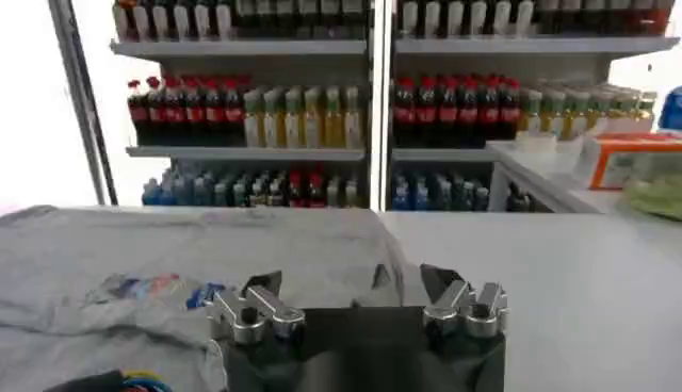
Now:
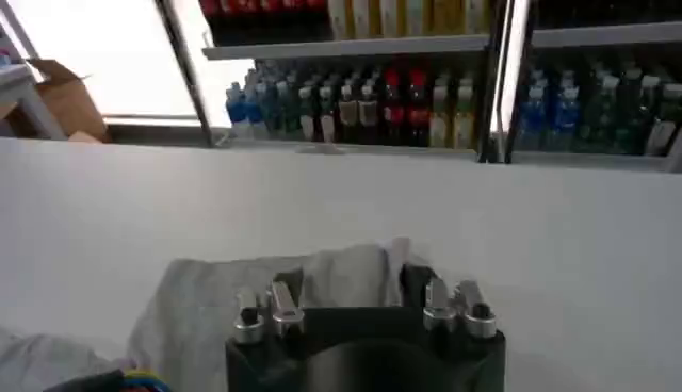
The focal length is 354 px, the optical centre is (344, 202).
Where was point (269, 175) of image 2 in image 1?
[216, 218]
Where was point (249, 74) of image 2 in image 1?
[167, 172]
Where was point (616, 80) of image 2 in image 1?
[449, 184]
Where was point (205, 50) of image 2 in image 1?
[128, 149]
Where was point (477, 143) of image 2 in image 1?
hidden
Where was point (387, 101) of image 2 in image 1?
[291, 196]
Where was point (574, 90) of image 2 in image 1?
[425, 190]
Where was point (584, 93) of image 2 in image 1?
[432, 193]
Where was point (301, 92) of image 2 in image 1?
[216, 187]
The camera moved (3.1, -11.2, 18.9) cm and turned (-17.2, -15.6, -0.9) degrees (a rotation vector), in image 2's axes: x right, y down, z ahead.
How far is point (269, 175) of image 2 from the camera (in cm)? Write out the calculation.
Same point in image 1: (216, 218)
Lens distortion: small
With the camera's turn undone = (216, 218) rotated by (17.2, 15.6, 0.9) degrees = (316, 110)
Parallax in y = 110 - 175 = -65 px
Pixels from centre = 110 - 202 = -92 px
Depth = (focal length * move down - pixels from centre * move ahead) / parallax = (354 * (-11.2) - (-92) * 18.9) / (-65) = (-3964.8 - (-1738.8)) / (-65) = -2226 / (-65) = 34.2 cm
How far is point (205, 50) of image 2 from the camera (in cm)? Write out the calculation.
Same point in image 1: (128, 149)
Lens distortion: small
With the camera's turn undone = (128, 149) rotated by (17.2, 15.6, 0.9) degrees = (233, 42)
Parallax in x = 233 - 205 = 28 px
Pixels from centre = 233 - 344 = -111 px
Depth = (focal length * move right - pixels from centre * move ahead) / parallax = (354 * 3.1 - (-111) * 18.9) / 28 = (1097.4 - (-2097.9)) / 28 = 3195.3 / 28 = 114.1 cm
